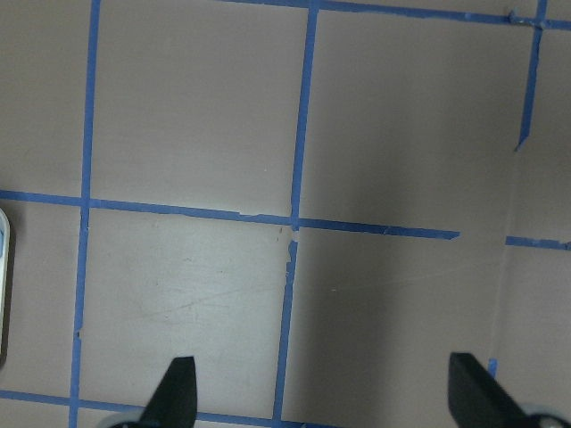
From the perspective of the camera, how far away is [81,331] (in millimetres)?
484

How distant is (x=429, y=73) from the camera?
1.484 feet

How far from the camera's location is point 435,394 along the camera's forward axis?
47.7cm

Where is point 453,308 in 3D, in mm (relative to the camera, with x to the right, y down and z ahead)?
(188, 106, 469)

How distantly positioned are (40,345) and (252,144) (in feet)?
1.13

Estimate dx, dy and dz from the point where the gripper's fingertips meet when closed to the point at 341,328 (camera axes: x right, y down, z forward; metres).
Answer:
(0.049, 0.072, 0.314)

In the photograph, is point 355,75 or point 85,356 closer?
point 355,75

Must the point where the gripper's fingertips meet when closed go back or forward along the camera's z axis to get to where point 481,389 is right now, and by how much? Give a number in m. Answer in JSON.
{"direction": "back", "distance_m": 0.040}

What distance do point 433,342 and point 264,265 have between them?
0.696ft

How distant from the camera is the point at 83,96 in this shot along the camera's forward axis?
1.526ft

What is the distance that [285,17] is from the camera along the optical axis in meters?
0.45

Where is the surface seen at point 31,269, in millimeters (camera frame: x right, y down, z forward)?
(-298, 63, 481)

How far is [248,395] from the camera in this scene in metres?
0.48

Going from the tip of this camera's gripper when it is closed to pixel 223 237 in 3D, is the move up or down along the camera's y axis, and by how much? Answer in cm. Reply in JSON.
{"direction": "up", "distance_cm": 3.2}

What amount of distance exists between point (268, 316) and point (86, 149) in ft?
0.93

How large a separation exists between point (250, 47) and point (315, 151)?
0.441ft

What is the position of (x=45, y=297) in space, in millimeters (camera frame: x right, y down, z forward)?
(-284, 96, 482)

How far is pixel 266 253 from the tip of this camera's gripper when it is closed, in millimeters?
313

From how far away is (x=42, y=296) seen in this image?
1.582 ft

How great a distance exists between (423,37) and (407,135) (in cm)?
10.8

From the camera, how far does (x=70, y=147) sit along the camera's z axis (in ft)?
1.54

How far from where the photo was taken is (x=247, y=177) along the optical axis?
1.529 feet

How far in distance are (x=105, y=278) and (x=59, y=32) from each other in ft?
0.93
